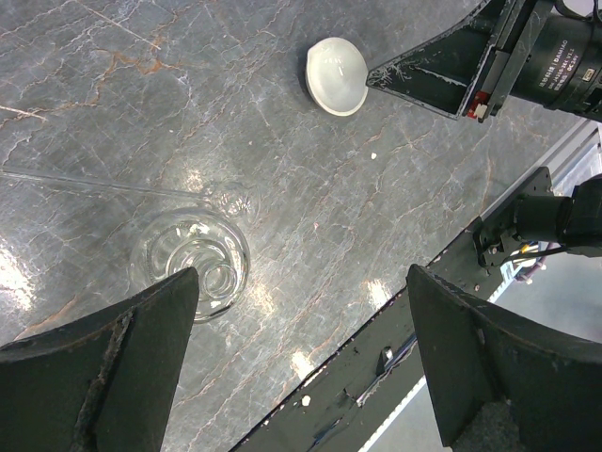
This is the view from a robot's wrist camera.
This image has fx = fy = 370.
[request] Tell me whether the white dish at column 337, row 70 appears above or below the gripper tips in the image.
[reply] Above
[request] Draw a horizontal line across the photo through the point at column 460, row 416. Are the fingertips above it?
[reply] Yes
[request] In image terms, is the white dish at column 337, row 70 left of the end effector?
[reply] No
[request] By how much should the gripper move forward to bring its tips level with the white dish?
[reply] 23.4 centimeters
